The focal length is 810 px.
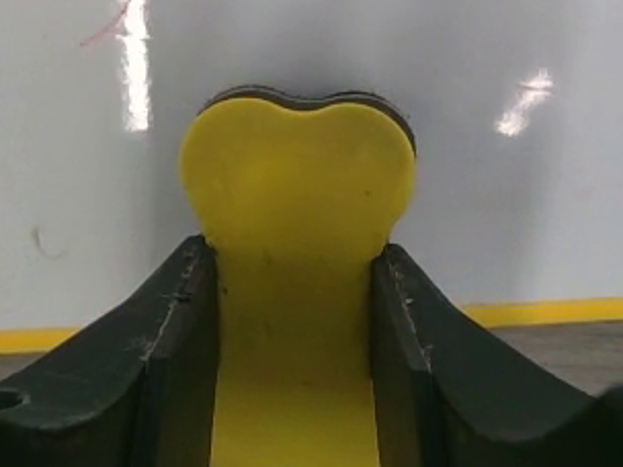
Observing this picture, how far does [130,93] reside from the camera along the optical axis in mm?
162

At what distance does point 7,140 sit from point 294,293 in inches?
3.00

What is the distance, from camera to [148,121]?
0.165m

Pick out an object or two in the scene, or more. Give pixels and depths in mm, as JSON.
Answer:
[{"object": "small yellow eraser", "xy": [294, 289], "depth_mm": 132}]

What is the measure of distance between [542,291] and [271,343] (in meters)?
0.083

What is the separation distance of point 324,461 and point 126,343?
61mm

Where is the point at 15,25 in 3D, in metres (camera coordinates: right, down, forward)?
(-0.058, -0.041, 0.155)

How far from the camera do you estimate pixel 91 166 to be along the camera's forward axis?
0.555 feet

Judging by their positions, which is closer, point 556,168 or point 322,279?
point 322,279

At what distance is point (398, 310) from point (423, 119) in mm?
71

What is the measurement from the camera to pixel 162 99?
6.42 inches

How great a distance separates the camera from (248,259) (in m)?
0.135

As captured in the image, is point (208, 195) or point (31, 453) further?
point (208, 195)

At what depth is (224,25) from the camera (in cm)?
15.5

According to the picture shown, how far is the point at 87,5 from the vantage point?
0.500 feet

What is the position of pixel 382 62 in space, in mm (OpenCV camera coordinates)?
(14, -35, 161)

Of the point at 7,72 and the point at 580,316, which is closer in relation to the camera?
the point at 7,72

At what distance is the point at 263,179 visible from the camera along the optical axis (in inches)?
5.01
